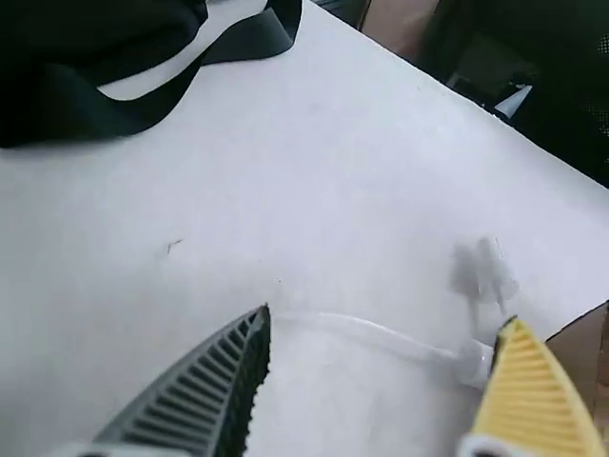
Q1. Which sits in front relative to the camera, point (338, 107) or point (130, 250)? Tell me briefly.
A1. The nearer one is point (130, 250).

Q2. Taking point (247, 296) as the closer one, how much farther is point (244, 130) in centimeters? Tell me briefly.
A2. I'd say 5.2 cm.

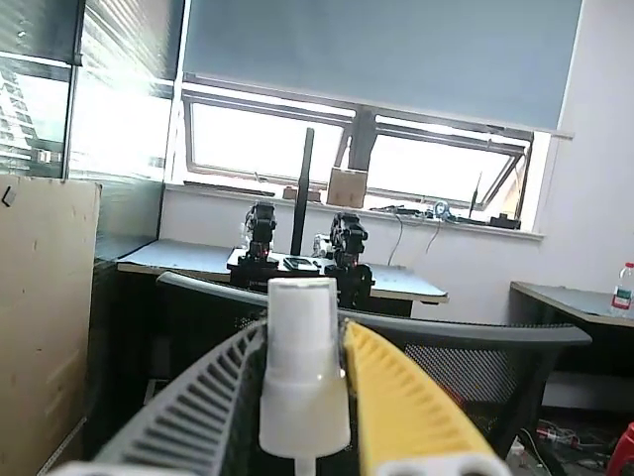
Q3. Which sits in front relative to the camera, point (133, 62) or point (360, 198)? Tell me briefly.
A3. The nearer one is point (133, 62).

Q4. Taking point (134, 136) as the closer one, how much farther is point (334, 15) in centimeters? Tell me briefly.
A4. I'd say 45.2 cm.

